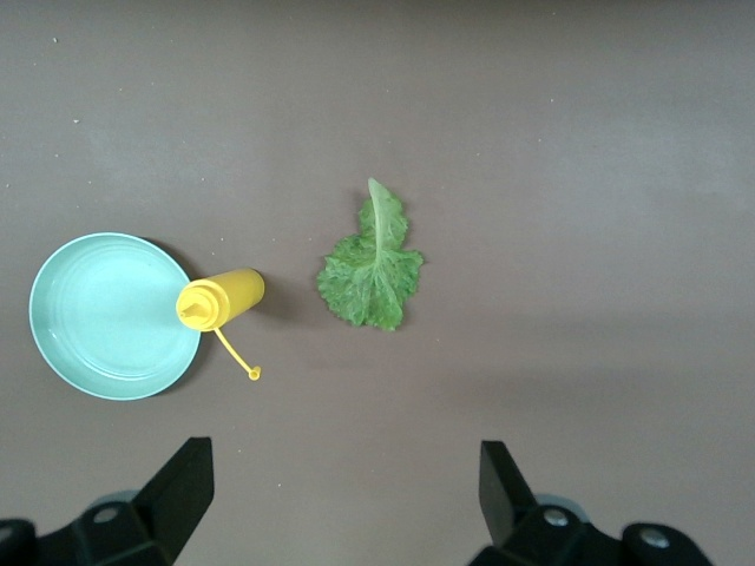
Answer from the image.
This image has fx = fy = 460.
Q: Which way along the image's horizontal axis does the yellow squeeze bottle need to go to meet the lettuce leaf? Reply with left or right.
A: Right
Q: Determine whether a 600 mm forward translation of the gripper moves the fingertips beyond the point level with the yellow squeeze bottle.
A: Yes
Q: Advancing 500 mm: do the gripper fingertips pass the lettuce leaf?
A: Yes
